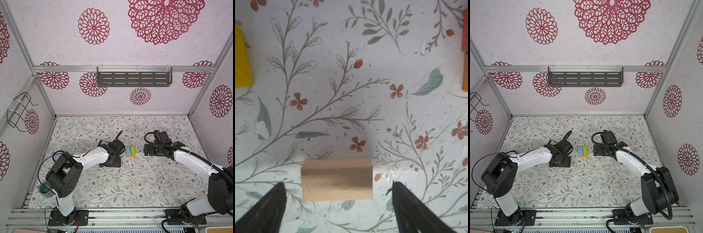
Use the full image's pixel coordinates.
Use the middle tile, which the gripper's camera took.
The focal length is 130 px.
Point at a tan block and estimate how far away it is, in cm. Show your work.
Location: (337, 179)
Edges: (301, 181), (372, 178)
Size in the image = sqrt((372 - 301)**2 + (181 - 178)**2) = 71 px
Real size ~ 5.8 cm
Distance = focal length * real size / size in the image = 130 * 5.8 / 71 = 10.6 cm
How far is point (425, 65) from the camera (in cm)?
10.7
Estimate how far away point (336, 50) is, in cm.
10.5
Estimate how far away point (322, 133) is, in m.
0.12
